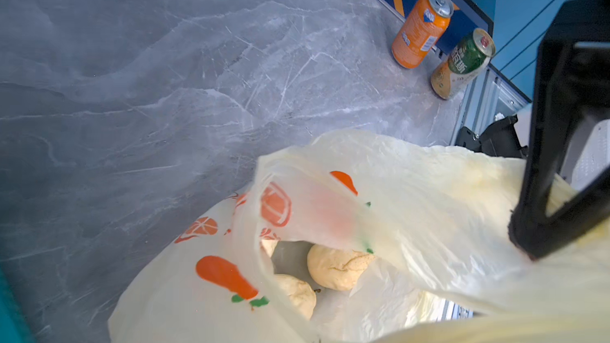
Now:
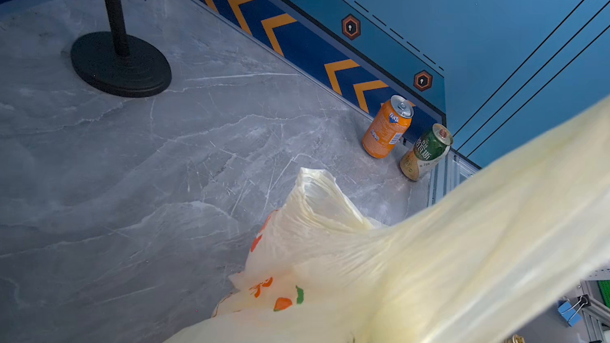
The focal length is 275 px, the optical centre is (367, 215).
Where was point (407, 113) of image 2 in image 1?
[446, 11]
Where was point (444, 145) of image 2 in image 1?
[484, 55]
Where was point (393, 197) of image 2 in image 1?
[418, 115]
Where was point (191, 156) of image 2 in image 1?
[207, 40]
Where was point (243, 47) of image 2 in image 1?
out of view
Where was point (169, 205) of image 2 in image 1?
[184, 89]
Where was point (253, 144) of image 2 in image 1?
[271, 35]
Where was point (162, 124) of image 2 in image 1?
[177, 2]
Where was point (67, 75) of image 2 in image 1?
out of view
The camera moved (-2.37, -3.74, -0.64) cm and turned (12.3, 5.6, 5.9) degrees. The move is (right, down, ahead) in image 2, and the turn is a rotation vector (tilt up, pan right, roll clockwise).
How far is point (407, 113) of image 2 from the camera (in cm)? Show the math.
In image 1: (446, 11)
Lens distortion: small, but non-square pixels can throw off triangulation
Depth by eye: about 55.6 cm
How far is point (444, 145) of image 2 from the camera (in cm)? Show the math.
In image 1: (484, 55)
Lens distortion: small, but non-square pixels can throw off triangulation
Depth by eye: about 57.4 cm
